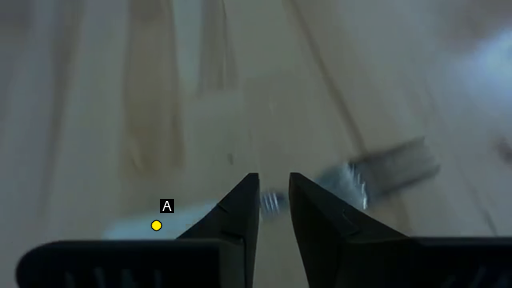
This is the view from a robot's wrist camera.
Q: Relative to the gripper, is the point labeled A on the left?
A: yes
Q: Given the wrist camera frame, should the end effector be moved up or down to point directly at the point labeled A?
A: down
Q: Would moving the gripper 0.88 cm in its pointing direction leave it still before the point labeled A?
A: yes
